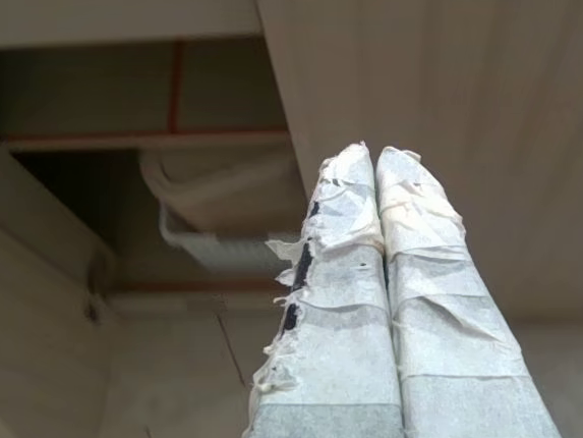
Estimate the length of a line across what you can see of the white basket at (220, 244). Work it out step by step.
Physical span ≈ 19.2 cm
Endpoints: (160, 231), (280, 258)
Apparent span = √((280 - 160)² + (258 - 231)²) = 123 px
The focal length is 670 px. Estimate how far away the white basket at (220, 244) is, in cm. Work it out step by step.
Depth = focal length × physical span / apparent span = 670 × 19.2 / 123 = 104.6 cm
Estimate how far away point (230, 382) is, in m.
1.17
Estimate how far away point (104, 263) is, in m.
1.12
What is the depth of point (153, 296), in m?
1.14
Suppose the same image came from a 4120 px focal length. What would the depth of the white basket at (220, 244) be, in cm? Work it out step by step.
Depth = focal length × physical span / apparent span = 4120 × 19.2 / 123 = 643.1 cm
